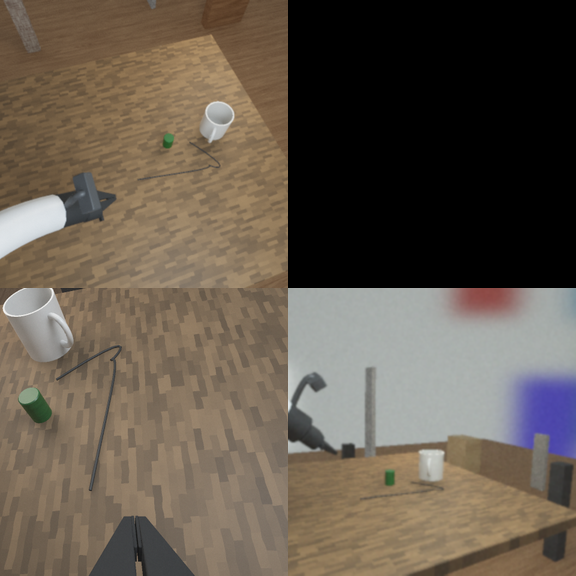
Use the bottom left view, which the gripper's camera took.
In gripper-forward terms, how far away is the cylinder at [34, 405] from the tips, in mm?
245 mm
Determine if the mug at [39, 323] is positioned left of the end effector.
yes
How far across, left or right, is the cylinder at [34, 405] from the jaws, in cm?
left by 12 cm
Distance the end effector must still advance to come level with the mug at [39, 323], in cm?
33 cm
